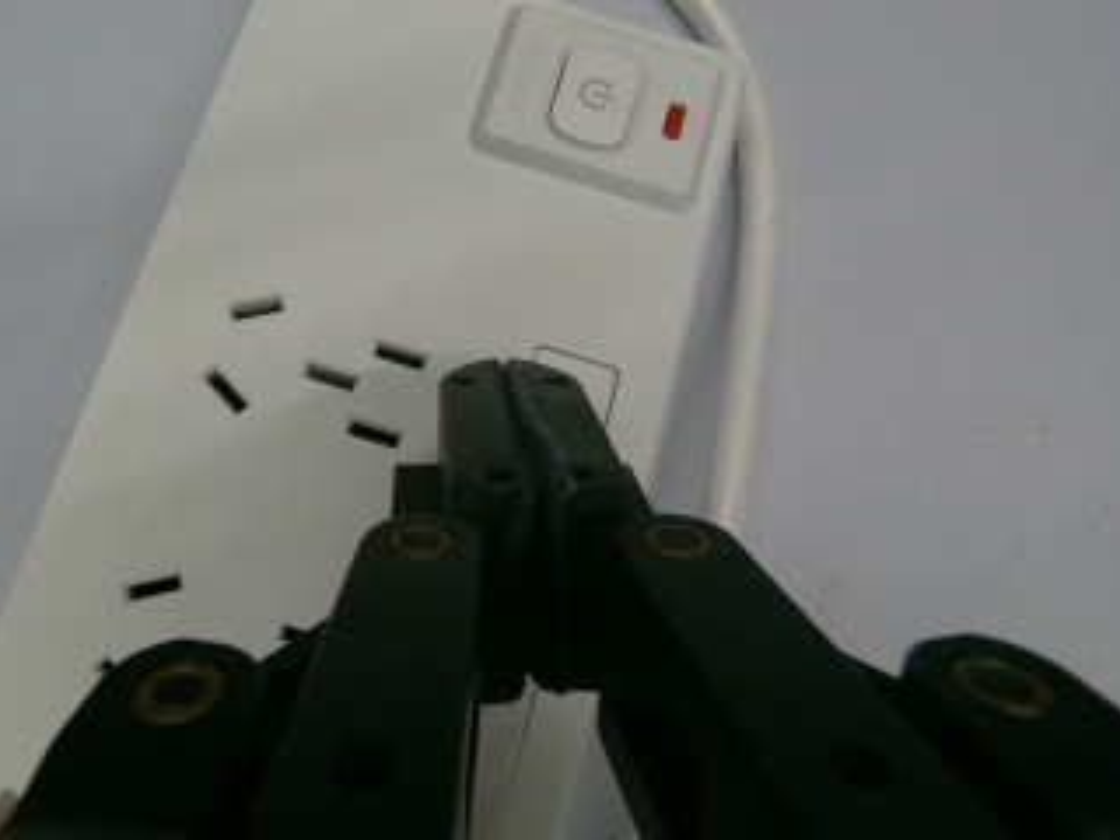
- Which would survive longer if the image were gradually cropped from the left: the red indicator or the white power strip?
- the red indicator
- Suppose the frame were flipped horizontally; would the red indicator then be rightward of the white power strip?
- no
